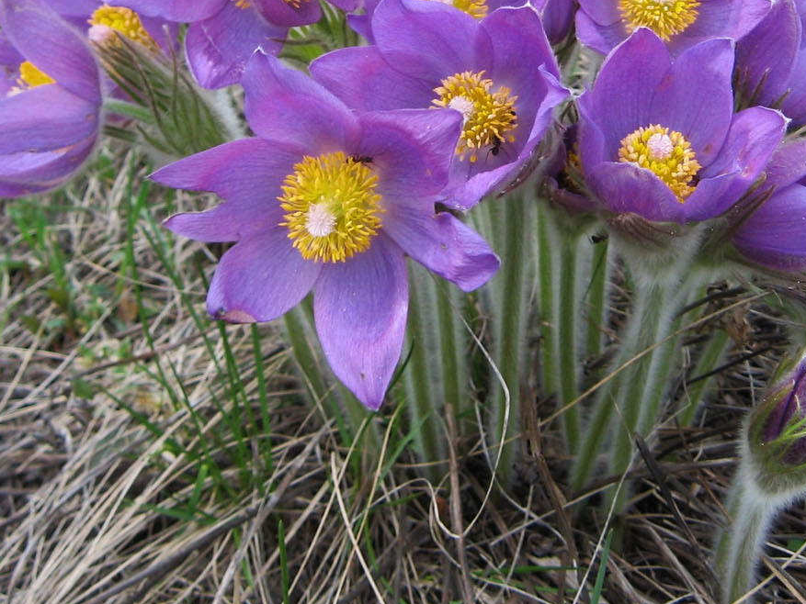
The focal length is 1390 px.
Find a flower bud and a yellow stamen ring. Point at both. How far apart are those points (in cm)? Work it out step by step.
Flower bud: pixel (799, 430), depth ≈ 22.9 cm
Yellow stamen ring: pixel (330, 207), depth ≈ 23.1 cm
Offset across the image ≈ 8.6 cm
Depth offset = 23.1 − 22.9 = 0.2 cm
Total distance = √(offset across the image² + depth offset²) = √(8.6² + 0.2²) = 8.6 cm
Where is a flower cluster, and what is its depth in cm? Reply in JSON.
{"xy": [518, 34], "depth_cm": 22.5}
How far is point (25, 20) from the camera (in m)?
0.243
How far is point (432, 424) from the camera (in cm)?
28.3
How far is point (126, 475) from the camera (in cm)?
31.6
